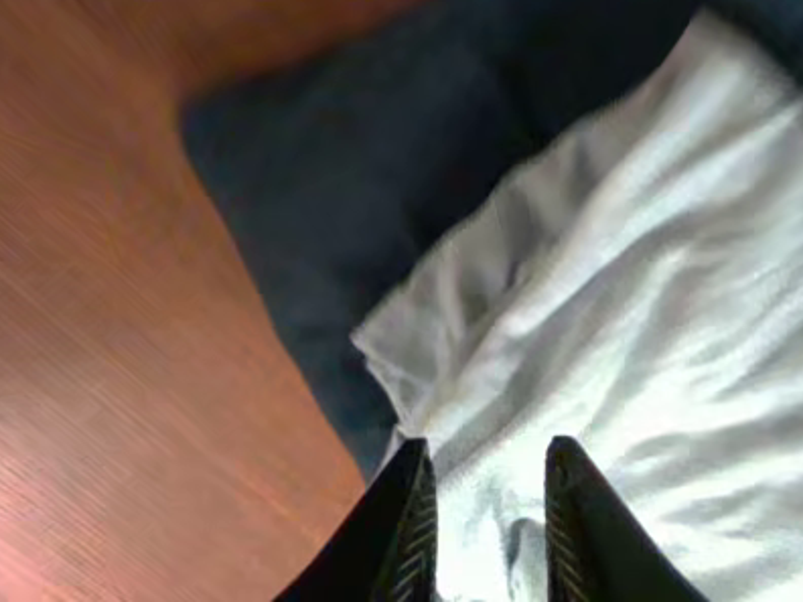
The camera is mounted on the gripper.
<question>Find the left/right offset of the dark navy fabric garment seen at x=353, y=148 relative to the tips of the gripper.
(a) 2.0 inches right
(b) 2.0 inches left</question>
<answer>(b)</answer>
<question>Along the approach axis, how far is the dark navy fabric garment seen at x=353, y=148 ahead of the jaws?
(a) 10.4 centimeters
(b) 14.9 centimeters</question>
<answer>(b)</answer>
